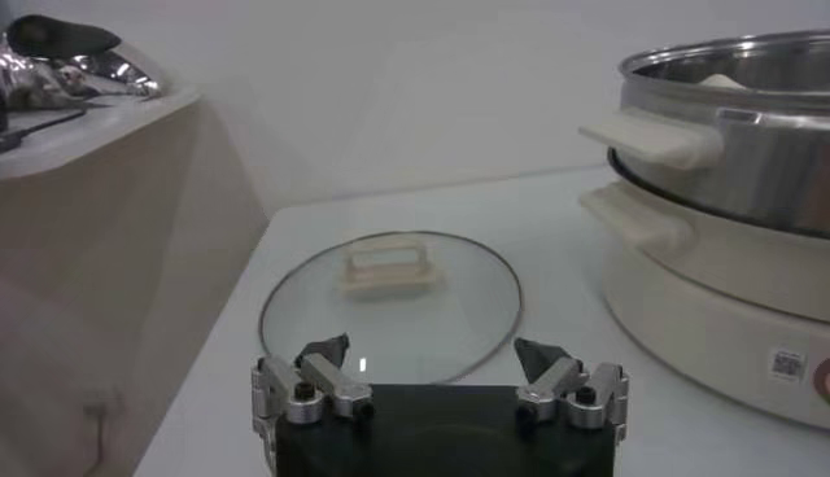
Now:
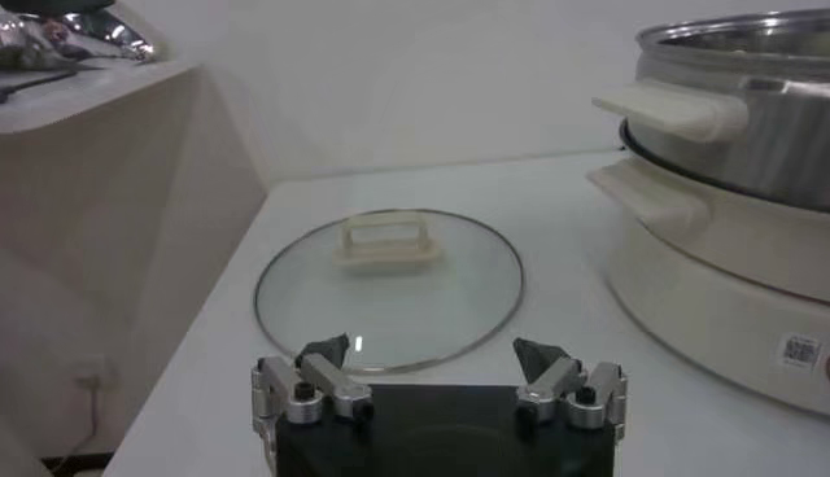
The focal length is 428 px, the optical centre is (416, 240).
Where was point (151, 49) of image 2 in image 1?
[155, 85]
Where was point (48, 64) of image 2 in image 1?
[56, 103]
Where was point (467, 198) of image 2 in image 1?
[465, 219]
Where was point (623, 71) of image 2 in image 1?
[612, 90]
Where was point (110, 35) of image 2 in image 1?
[116, 73]
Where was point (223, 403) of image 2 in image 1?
[232, 431]
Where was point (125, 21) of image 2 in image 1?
[130, 60]
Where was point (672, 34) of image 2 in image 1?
[653, 60]
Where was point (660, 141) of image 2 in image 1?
[644, 167]
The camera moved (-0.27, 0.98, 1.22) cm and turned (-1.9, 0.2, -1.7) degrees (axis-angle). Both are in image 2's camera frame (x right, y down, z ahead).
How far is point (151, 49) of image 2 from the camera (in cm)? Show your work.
In image 1: (155, 85)
Lens distortion: small
Corrected for the turn = (155, 85) rotated by (1.9, -0.2, 1.7) degrees = (155, 61)
Disparity in y = 61 - 49 = 12 px
Pixels from centre = 61 - 240 = -179 px
Depth = (focal length * move down - pixels from centre * move ahead) / disparity = (428 * 0.98 - (-179) * 1.22) / 12 = (419.44 - (-218.38)) / 12 = 637.82 / 12 = 53.2 cm
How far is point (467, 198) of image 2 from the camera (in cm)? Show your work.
In image 1: (465, 219)
Lens distortion: small
Corrected for the turn = (465, 219) rotated by (1.9, -0.2, 1.7) degrees = (464, 206)
Disparity in y = 206 - 198 = 8 px, too small to triangulate
Depth by eye: about 60.0 cm
